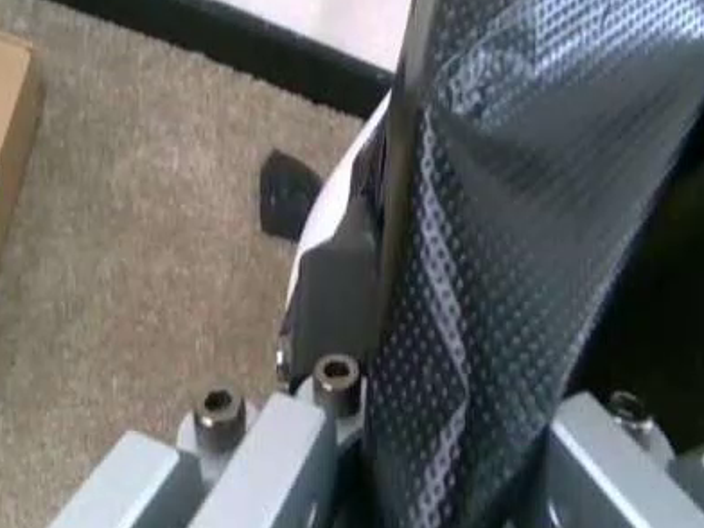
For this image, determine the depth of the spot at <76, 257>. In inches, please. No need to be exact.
I'd say 16 inches.
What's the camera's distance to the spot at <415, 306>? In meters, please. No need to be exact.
The spot at <415, 306> sits about 0.08 meters away.
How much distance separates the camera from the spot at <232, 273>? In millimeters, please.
About 454 millimeters from the camera.
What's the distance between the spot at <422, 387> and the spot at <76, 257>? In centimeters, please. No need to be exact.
My estimate is 39 centimeters.
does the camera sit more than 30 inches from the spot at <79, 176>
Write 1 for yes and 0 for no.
0
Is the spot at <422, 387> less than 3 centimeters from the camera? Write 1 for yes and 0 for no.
0
